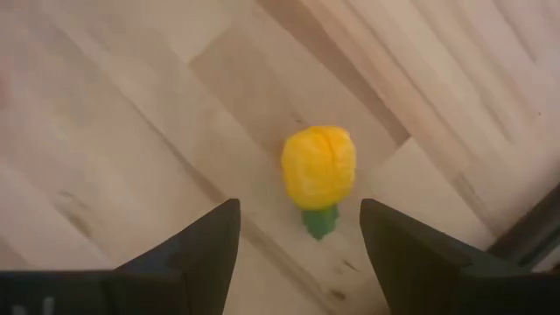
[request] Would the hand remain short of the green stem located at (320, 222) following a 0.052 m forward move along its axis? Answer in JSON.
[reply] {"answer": true}
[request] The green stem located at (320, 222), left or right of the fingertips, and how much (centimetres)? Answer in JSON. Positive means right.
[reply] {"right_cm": 1.9}
